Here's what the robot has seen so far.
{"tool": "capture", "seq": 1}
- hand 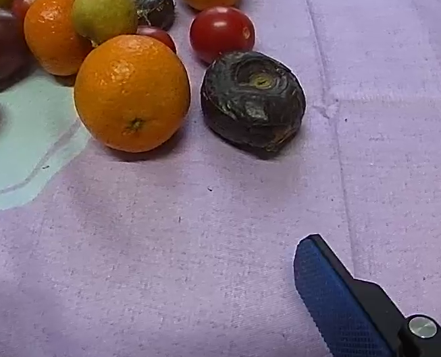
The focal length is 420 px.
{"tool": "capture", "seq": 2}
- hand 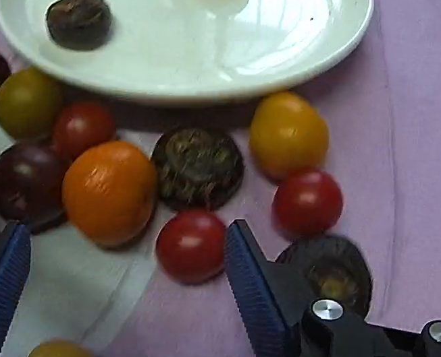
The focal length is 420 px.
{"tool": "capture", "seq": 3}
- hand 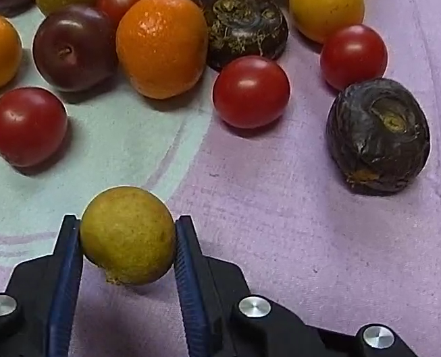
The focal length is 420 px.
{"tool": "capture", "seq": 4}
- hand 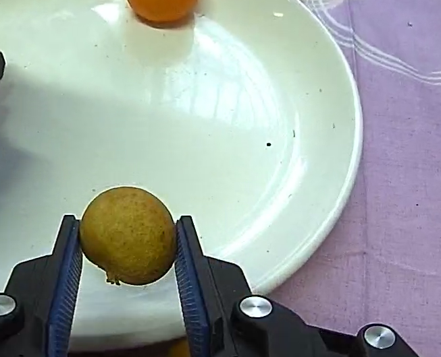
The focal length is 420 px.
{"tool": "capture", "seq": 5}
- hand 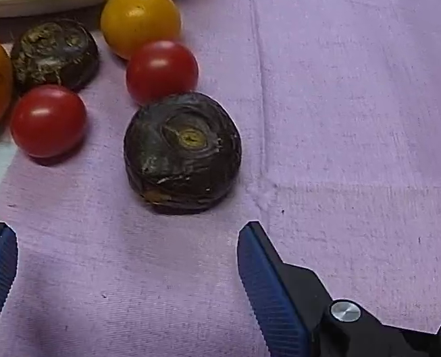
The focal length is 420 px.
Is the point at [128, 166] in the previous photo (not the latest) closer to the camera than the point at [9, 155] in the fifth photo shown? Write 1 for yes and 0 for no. 0
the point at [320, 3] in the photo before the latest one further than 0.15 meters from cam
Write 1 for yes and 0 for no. 1
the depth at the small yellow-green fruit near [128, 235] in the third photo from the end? about 0.107 meters
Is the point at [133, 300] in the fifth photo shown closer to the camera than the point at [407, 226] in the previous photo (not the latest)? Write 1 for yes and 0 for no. 1
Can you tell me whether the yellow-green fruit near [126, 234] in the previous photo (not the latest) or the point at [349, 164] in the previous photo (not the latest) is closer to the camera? the yellow-green fruit near [126, 234] in the previous photo (not the latest)
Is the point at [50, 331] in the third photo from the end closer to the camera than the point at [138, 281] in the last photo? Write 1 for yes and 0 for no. 1
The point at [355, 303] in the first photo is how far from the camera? about 0.089 meters
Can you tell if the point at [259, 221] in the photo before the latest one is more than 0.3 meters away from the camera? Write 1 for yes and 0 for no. 0
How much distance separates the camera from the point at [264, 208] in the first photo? about 0.157 meters
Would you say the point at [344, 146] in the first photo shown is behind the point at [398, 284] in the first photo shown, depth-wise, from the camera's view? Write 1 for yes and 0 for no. 1
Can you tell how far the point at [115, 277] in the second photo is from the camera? about 0.170 meters
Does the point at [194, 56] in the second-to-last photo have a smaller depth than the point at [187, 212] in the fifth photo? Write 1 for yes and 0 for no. 0
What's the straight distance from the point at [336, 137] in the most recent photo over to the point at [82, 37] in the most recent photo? about 0.121 meters
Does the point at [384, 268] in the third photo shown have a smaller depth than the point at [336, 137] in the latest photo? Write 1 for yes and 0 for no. 1
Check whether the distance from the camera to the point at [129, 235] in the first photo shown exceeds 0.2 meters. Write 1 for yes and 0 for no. 0
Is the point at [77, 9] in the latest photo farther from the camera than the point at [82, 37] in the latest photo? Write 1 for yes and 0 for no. 1
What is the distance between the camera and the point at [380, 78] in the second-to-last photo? about 0.236 meters
